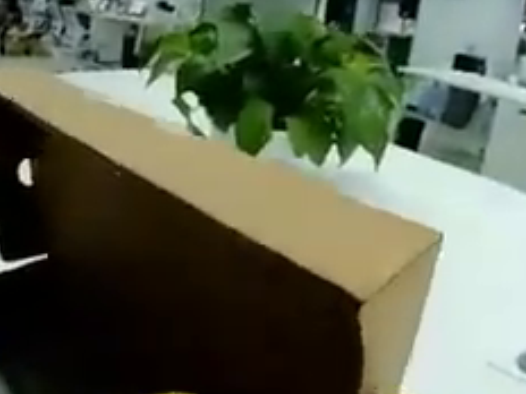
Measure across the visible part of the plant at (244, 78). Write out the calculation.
Physical size ≈ 36.9 cm
Opposite edges: (144, 62), (401, 105)
Size in the image = √((401 − 144)² + (105 − 62)²) = 261 px
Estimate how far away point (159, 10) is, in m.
5.689
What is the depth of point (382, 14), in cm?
555.6
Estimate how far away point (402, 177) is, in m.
0.946
